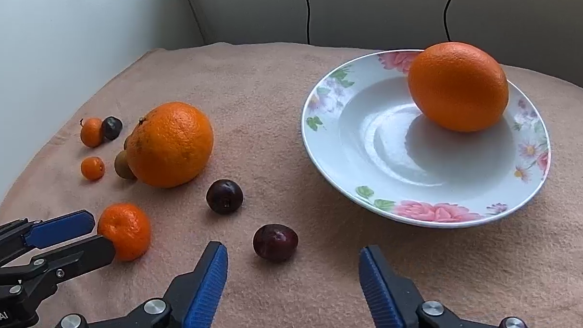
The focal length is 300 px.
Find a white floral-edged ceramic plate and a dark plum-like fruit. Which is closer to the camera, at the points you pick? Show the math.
White floral-edged ceramic plate: pixel (415, 171), depth ≈ 18.3 cm
Dark plum-like fruit: pixel (276, 243), depth ≈ 15.4 cm
Comparison: 15.4 < 18.3
Closer to the camera: dark plum-like fruit
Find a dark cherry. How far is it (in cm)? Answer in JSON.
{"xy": [110, 126], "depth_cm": 29.6}
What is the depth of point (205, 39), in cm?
58.2
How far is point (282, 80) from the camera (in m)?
0.294
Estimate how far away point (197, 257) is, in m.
0.178
